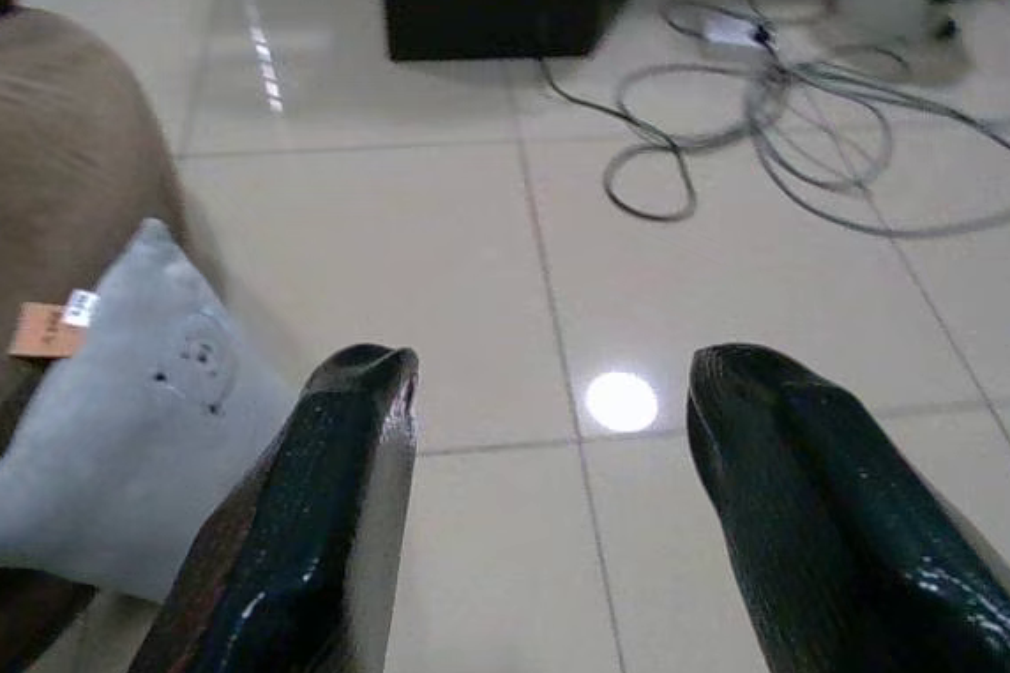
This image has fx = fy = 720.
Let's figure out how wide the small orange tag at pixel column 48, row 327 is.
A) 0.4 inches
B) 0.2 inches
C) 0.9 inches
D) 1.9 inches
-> D
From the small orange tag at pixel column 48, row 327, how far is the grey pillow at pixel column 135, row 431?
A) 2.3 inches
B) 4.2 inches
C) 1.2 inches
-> B
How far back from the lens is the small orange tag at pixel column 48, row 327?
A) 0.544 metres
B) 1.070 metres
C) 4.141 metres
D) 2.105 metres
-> A
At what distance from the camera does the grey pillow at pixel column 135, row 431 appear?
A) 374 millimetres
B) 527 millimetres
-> B
